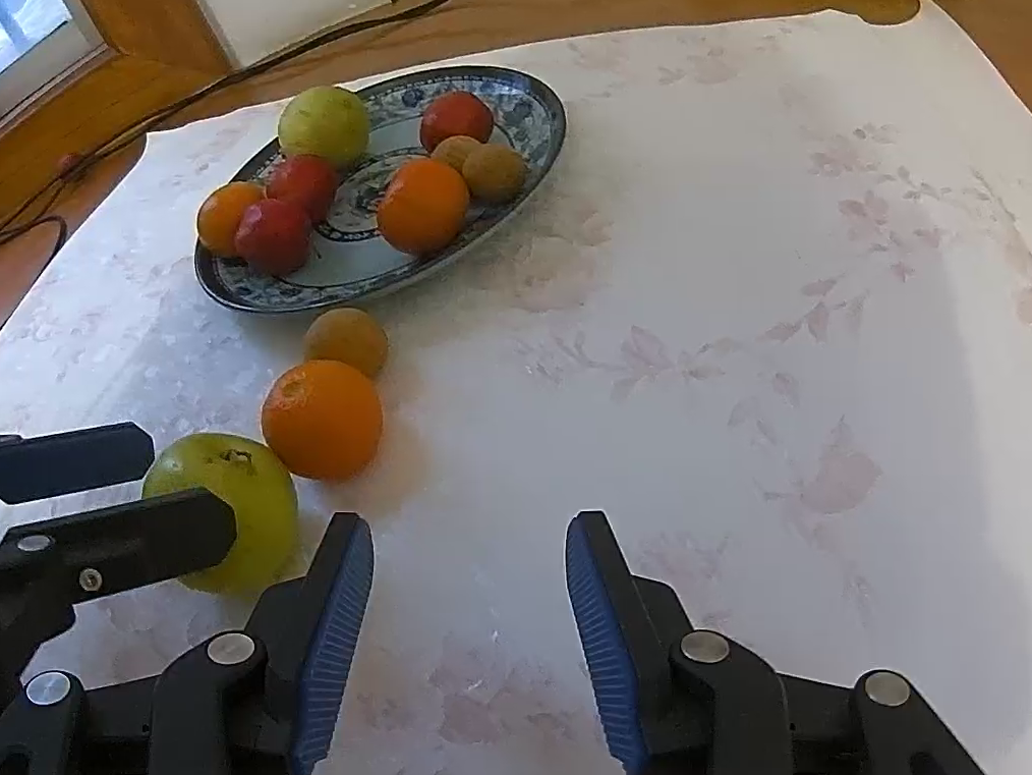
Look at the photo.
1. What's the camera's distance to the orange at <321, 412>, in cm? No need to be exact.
Around 17 centimetres
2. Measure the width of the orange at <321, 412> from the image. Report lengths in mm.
Around 36 millimetres
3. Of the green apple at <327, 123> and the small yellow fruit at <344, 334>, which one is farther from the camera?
The green apple
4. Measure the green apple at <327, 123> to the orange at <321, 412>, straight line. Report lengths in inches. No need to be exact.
Around 6 inches
